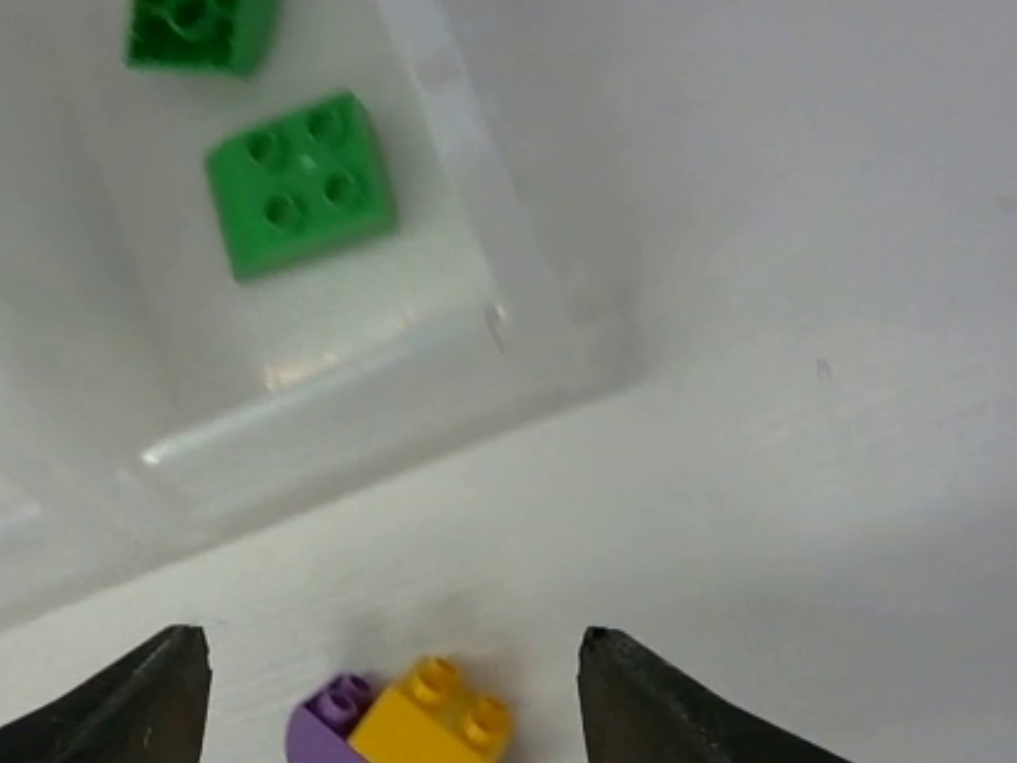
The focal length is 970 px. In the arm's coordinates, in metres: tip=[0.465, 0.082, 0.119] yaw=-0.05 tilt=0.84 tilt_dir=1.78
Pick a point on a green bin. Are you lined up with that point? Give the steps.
Green bin: pixel (447, 374)
Where the gripper would land, going straight down: (513, 573)
Offset right in the picture ≈ -0.008 m
Offset up in the picture ≈ 0.050 m
Picture right, in the arm's axes = (cos(yaw), sin(yaw)) = (cos(-0.05), sin(-0.05)) = (0.999, -0.050)
Picture up, in the arm's axes = (-sin(yaw), cos(yaw)) = (0.050, 0.999)
Move = offset right × picture right + offset up × picture up = -0.008 × (0.999, -0.050) + 0.050 × (0.050, 0.999) = (-0.005, 0.050) m
Target = tip + move = (0.465, 0.082) + (-0.005, 0.050) = (0.460, 0.132) m
Length of the move = √((-0.005)² + 0.050²) = 0.050 m
Lined up (within 0.02 m)? 0.050 ≥ 0.02, so no
